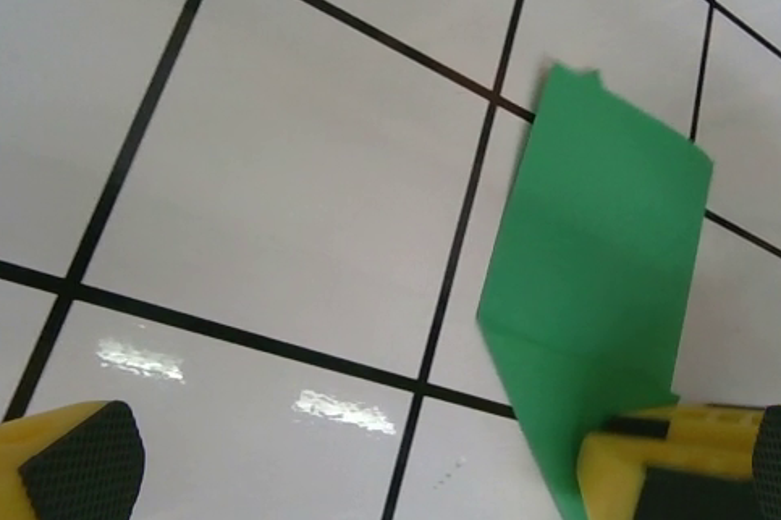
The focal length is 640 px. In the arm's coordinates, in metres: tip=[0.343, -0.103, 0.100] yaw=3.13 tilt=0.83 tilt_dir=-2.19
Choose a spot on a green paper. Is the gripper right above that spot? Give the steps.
Green paper: at (594, 257)
Spot straight below the gripper: (263, 381)
Offset right in the picture: about 0.120 m
Offset up in the picture: about 0.039 m
Picture right, in the arm's axes = (cos(yaw), sin(yaw)) = (cos(3.13), sin(3.13)) = (-1.000, 0.012)
Picture up, in the arm's axes = (-sin(yaw), cos(yaw)) = (-0.012, -1.000)
Move = offset right * picture right + offset up * picture up = 0.120 * (-1.000, 0.012) + 0.039 * (-0.012, -1.000) = (-0.120, -0.038) m
Target = tip + move = (0.343, -0.103) + (-0.120, -0.038) = (0.223, -0.141) m
Length of the move = sqrt((-0.120)^2 + (-0.038)^2) = 0.126 m
Lined up (within 0.02 m)? 0.126 >= 0.02, so no
